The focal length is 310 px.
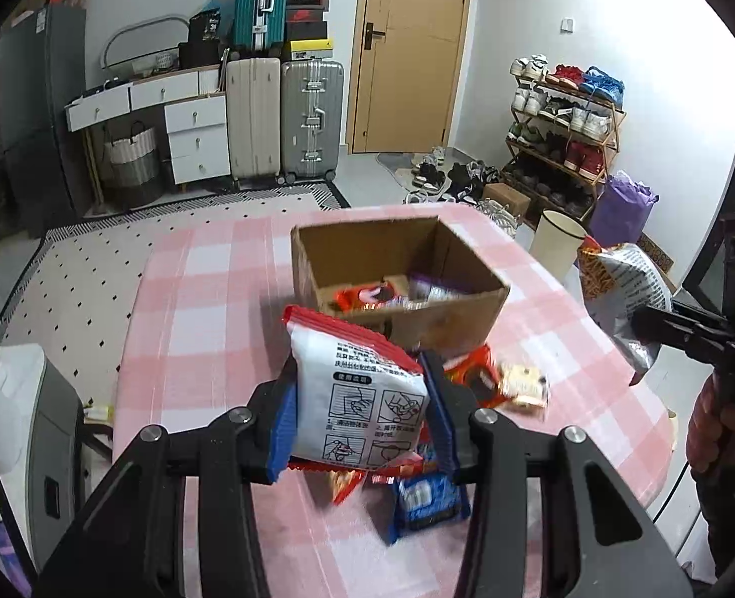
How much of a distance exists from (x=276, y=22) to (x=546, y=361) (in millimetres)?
2129

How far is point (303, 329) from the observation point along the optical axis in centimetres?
10.2

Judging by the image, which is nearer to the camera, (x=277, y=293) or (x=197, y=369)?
(x=197, y=369)

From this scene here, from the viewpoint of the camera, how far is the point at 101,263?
1196 mm

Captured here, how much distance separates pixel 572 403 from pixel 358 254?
1.307 ft

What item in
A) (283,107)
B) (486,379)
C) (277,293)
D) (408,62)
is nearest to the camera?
(486,379)

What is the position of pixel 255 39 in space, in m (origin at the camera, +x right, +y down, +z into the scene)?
(-0.672, -1.531, 1.301)

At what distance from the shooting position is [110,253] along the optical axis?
4.138 feet

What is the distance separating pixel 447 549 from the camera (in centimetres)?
23.1

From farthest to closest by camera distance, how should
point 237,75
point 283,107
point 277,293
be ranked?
1. point 283,107
2. point 237,75
3. point 277,293

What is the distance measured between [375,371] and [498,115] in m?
2.938

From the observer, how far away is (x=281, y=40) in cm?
139.8

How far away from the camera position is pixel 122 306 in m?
1.041

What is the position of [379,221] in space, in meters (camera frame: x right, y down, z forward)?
(0.018, -0.115, 0.456)

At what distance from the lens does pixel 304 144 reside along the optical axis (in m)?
1.838

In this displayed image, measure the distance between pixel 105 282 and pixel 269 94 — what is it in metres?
1.406

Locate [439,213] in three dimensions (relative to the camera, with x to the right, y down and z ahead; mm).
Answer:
(179, -211, 746)

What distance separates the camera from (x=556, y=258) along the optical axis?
1348 mm

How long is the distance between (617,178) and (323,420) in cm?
202.6

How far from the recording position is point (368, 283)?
1.710 feet

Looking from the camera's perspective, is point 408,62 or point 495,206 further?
point 408,62

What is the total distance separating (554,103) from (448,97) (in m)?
1.363
